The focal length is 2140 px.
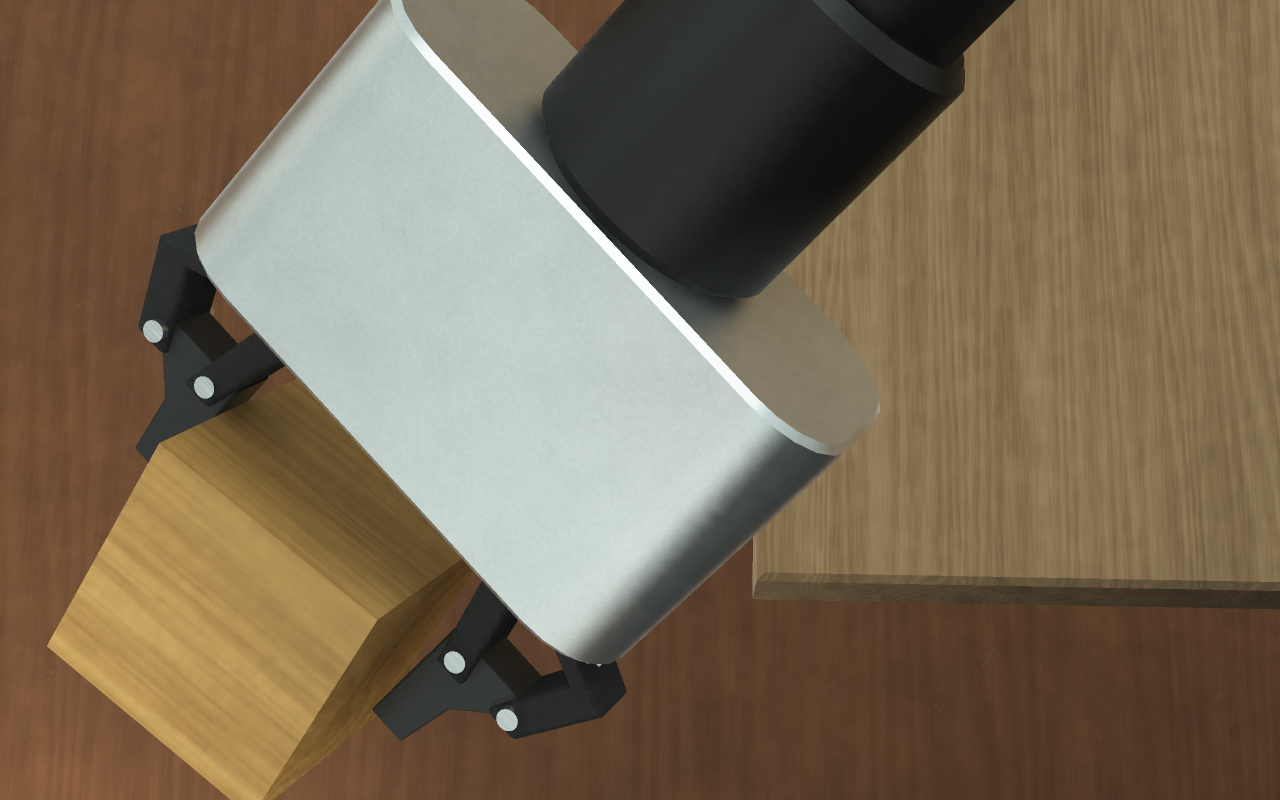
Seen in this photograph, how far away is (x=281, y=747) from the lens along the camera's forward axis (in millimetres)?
409

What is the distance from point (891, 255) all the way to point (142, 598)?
0.253m

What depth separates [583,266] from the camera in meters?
0.361

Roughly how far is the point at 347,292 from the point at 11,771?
1.026 meters

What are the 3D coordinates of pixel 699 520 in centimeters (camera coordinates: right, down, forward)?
(1.0, 2.1, 36.8)

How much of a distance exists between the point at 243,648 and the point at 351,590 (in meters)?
0.027

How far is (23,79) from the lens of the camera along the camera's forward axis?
1.444 metres

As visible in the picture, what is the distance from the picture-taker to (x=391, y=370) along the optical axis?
0.379 m

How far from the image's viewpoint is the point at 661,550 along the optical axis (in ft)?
1.218

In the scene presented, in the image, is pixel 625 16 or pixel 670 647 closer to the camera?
pixel 625 16

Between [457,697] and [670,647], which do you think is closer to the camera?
[457,697]

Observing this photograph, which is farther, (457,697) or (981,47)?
(981,47)

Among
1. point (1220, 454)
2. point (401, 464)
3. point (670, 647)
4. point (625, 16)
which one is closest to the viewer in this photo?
point (625, 16)

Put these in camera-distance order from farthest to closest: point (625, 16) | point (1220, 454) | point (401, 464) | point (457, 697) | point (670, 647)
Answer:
1. point (670, 647)
2. point (1220, 454)
3. point (457, 697)
4. point (401, 464)
5. point (625, 16)

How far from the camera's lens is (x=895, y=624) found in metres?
1.336

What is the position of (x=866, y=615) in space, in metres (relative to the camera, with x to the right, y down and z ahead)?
(0.142, 0.135, 1.337)

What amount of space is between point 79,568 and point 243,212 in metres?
1.016

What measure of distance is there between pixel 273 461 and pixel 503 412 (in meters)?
0.066

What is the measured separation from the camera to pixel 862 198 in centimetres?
59.2

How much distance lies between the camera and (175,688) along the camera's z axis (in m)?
0.415

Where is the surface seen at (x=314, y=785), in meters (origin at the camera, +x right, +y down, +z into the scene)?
(-0.200, 0.237, 1.312)

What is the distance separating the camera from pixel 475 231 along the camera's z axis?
0.367 metres

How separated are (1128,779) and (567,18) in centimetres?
62.0
